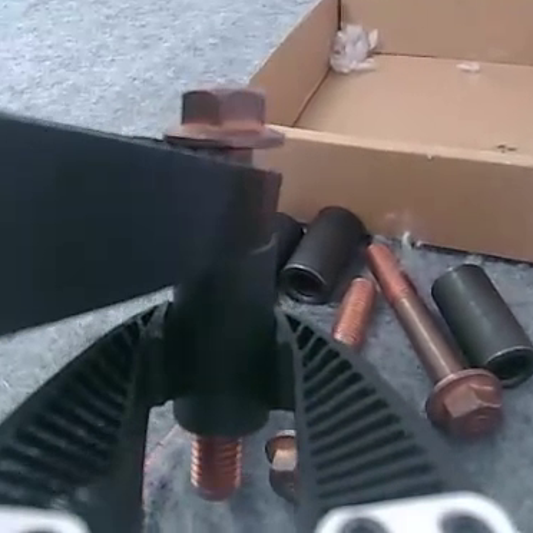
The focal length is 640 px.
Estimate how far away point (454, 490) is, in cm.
7.7
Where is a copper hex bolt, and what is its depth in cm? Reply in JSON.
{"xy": [466, 397], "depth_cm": 16.8}
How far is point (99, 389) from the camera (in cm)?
9.7
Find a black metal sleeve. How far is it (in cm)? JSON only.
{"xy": [495, 343], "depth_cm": 17.9}
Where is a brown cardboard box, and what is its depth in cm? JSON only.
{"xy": [510, 159], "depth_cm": 19.2}
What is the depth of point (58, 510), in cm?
7.5
